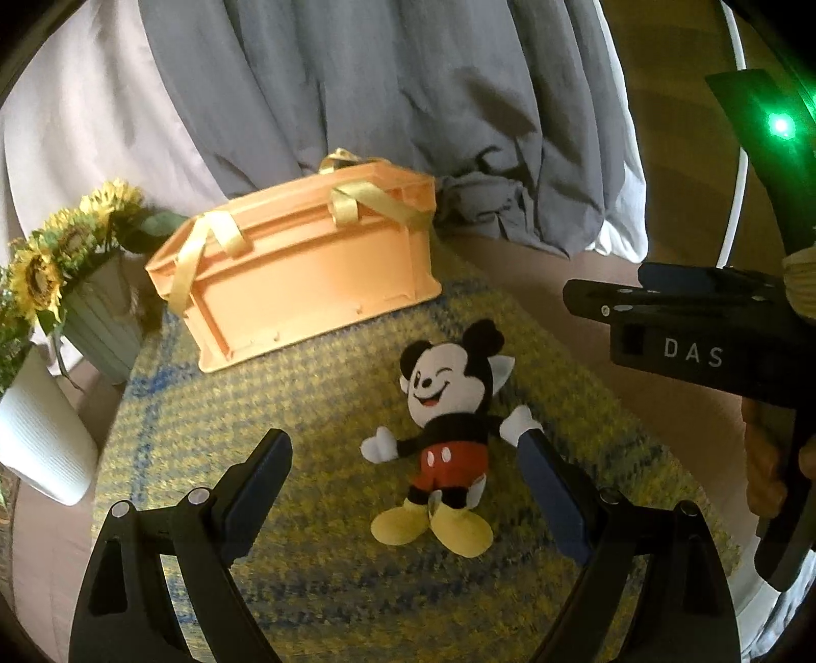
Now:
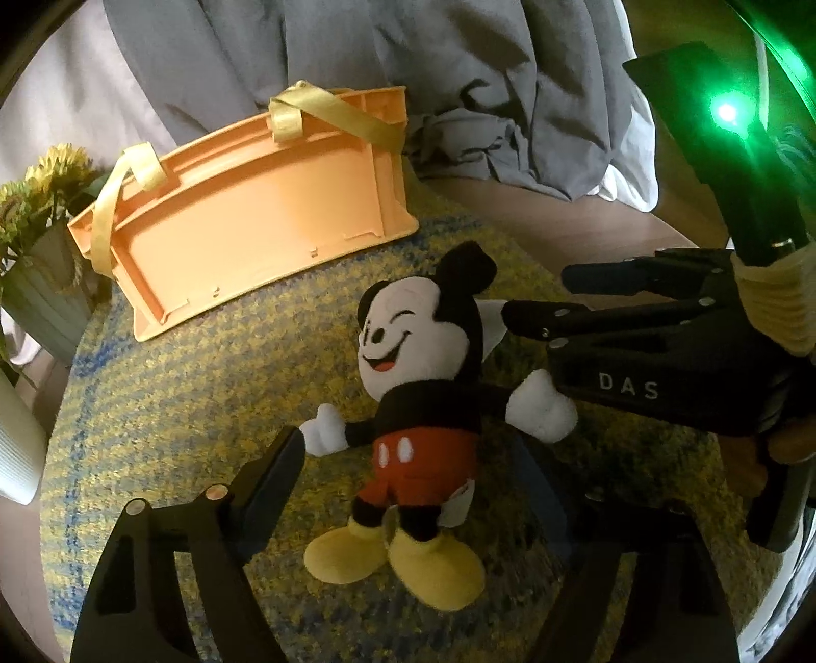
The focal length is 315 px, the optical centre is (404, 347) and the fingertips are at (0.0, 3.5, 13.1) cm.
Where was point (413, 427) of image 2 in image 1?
[451, 441]
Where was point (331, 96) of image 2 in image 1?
[378, 190]
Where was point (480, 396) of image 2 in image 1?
[488, 422]
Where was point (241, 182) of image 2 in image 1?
[303, 252]
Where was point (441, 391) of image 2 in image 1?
[467, 419]
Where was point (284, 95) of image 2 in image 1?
[342, 184]
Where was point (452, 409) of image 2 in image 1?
[473, 430]
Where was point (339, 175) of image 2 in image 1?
[382, 249]
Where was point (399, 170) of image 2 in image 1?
[427, 243]
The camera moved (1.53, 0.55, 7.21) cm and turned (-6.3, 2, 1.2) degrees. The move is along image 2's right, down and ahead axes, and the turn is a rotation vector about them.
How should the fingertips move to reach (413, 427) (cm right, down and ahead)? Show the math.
Match in image 1: (451, 441)
Lens distortion: too large to triangulate
Estimated depth ~ 10.9 cm
Right of the camera = (x - centre x) * depth / focal length = (413 - 404) * 10.9 / 315 = 0.3 cm
Down from the camera = (y - centre y) * depth / focal length = (427 - 347) * 10.9 / 315 = 2.8 cm
From the fingertips = (right, down, depth) - fingertips = (0.3, 2.8, 10.9) - (0.0, 3.5, 13.1) = (0.3, -0.7, -2.2) cm
Between the fingers? maybe
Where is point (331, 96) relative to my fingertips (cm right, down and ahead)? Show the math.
Match in image 1: (378, 190)
Lens distortion: too large to triangulate
Estimated depth ~ 14.8 cm
Right of the camera ~ -4.6 cm
Down from the camera ~ -15.9 cm
From the fingertips = (right, down, depth) - fingertips = (-4.6, -15.9, 14.8) - (0.0, 3.5, 13.1) = (-4.6, -19.4, 1.7) cm
Between the fingers? no
